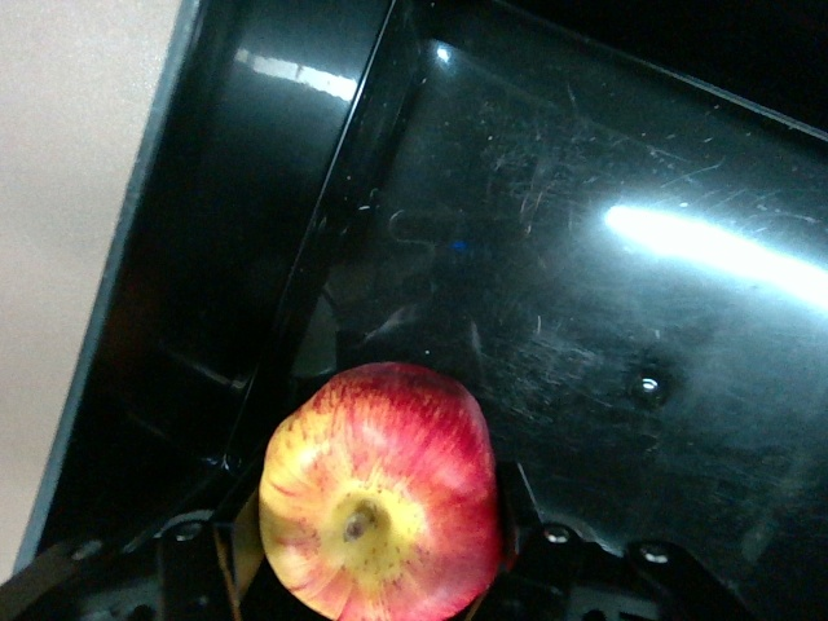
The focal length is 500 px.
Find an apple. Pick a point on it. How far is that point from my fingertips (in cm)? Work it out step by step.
Where the fingertips would meet: pixel (386, 505), depth ~ 16.4 cm
Apple: pixel (378, 492), depth ~ 12.1 cm
Forward = object depth - fingertip depth = 12.1 - 16.4 = -4.3 cm
Right of the fingertips ~ 0.1 cm
Down from the fingertips ~ -2.0 cm
Total distance = sqrt(forward**2 + right**2 + down**2) = sqrt((-4.3)**2 + 0.1**2 + (-2.0)**2) = 4.7 cm
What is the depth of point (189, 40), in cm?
9.5
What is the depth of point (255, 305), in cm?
18.0
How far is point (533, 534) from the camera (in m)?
0.12
